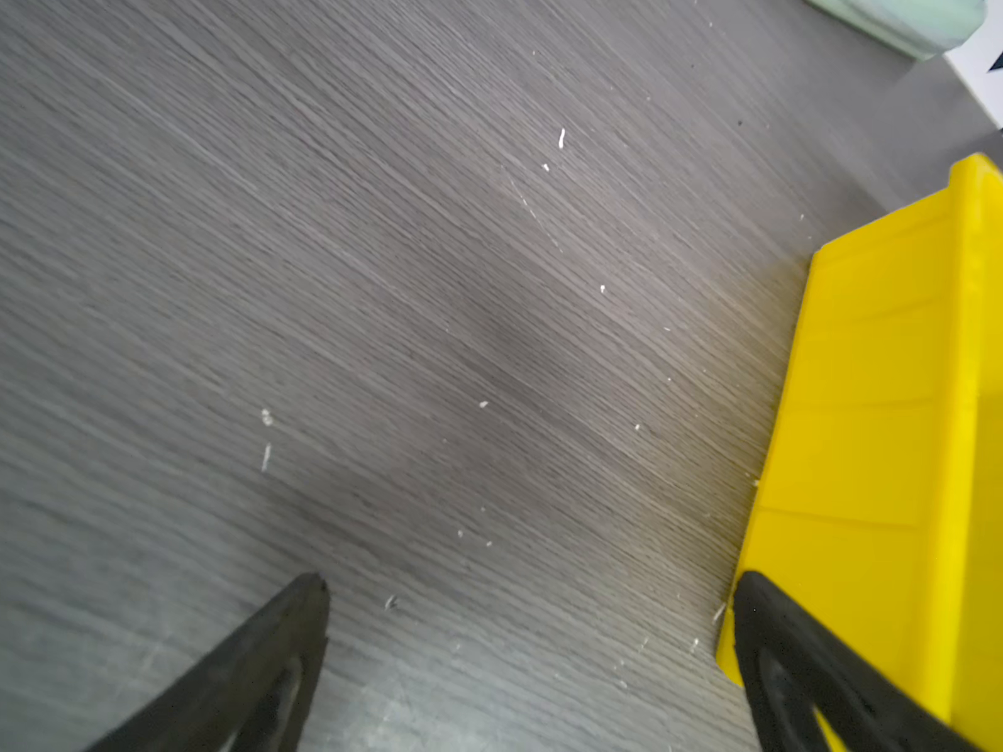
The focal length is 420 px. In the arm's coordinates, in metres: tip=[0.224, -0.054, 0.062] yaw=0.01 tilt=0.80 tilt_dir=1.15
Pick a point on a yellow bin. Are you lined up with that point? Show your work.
Yellow bin: at (931, 522)
Going straight down, the gripper lands at: (450, 566)
Gap right in the picture ~ 0.130 m
Gap up in the picture ~ 0.013 m
Picture right, in the arm's axes = (cos(yaw), sin(yaw)) = (cos(0.01), sin(0.01)) = (1.000, 0.010)
Picture up, in the arm's axes = (-sin(yaw), cos(yaw)) = (-0.010, 1.000)
Move = gap right * picture right + gap up * picture up = 0.130 * (1.000, 0.010) + 0.013 * (-0.010, 1.000) = (0.130, 0.014) m
Goal = tip + move = (0.224, -0.054) + (0.130, 0.014) = (0.354, -0.040) m
Distance to move = sqrt(0.130**2 + 0.014**2) = 0.131 m
Lined up (within 0.02 m)? 0.131 >= 0.02, so no
